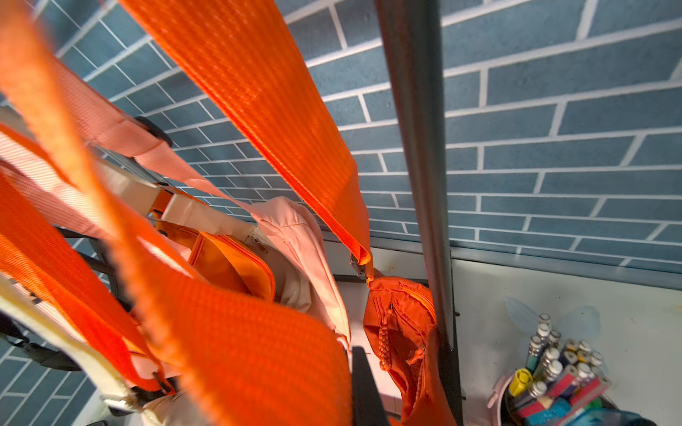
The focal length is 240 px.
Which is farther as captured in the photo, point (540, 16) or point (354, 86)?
point (354, 86)

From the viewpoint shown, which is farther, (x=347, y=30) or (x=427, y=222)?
(x=347, y=30)

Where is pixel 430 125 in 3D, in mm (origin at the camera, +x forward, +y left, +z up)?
(78, -28, 29)

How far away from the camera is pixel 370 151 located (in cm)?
34.1

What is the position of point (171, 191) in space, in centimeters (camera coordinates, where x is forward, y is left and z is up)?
(28.8, 20.9, 3.2)

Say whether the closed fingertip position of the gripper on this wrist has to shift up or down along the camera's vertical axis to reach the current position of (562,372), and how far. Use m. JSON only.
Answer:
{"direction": "down", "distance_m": 0.050}

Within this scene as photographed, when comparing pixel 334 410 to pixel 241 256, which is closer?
pixel 334 410

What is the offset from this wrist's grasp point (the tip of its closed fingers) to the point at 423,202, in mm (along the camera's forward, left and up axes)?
(10, -34, 58)

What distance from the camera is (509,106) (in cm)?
23.2

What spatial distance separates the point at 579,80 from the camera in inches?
7.80

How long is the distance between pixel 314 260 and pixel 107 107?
0.774 feet

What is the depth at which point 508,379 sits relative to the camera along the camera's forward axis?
22.8cm

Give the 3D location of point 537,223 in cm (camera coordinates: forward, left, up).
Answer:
(33.6, -27.1, -0.3)

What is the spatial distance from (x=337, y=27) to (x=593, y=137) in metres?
0.263

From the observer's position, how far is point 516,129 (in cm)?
24.7

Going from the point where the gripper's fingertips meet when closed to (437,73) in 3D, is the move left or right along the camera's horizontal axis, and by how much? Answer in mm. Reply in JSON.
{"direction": "right", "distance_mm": 26}

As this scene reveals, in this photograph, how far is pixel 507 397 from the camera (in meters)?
0.238

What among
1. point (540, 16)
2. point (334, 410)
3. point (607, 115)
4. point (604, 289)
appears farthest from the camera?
point (604, 289)

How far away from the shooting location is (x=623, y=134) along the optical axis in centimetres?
21.7

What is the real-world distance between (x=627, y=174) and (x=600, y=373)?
0.199 metres

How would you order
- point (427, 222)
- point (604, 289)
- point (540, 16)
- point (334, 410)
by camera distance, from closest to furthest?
point (334, 410) < point (427, 222) < point (540, 16) < point (604, 289)

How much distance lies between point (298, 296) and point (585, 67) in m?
0.428

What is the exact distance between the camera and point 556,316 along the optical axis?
33.3cm

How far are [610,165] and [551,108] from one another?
93 millimetres

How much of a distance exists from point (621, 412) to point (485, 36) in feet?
0.956

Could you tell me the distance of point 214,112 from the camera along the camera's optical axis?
394 millimetres

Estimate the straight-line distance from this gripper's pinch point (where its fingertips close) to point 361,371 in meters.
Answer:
0.018
